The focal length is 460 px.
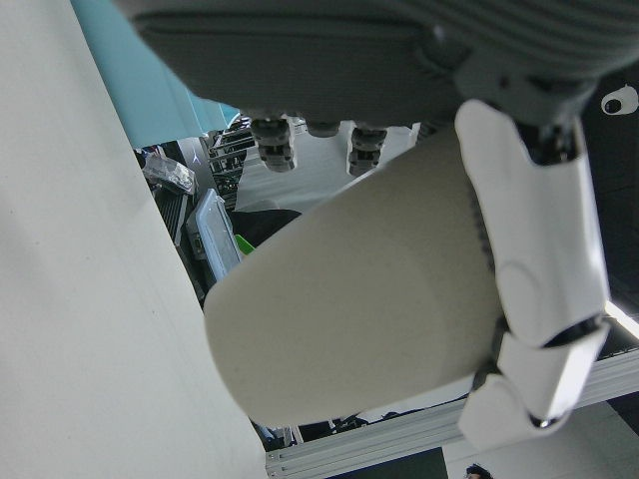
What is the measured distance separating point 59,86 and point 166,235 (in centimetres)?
22.4

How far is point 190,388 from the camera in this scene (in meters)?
0.54

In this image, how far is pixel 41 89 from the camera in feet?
1.29

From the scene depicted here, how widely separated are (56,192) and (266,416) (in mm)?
329

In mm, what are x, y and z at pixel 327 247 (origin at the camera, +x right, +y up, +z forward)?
(2, -3, 114)

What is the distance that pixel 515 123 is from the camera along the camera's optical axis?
7.0 centimetres

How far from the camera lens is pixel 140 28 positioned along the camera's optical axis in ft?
0.24

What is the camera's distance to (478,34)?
0.06 m

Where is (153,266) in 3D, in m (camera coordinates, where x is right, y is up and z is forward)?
(-0.192, -0.034, 0.527)

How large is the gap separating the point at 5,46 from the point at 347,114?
38.6cm

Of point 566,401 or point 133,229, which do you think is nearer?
point 566,401

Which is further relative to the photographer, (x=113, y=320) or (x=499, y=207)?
(x=113, y=320)

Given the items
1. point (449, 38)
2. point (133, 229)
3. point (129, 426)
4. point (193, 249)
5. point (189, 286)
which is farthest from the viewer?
point (193, 249)

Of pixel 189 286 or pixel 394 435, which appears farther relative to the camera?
pixel 394 435

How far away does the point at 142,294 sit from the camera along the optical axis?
0.48 meters

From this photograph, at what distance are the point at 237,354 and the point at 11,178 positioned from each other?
11.29 inches

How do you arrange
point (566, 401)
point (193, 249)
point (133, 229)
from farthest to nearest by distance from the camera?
point (193, 249)
point (133, 229)
point (566, 401)

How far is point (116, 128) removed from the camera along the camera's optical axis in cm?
53.1

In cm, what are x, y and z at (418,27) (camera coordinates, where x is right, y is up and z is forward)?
(1.5, 3.1, 6.9)

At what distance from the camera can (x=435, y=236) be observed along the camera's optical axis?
10.5 cm

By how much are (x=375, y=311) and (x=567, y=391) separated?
0.137 ft

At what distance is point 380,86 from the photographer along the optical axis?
0.08 meters
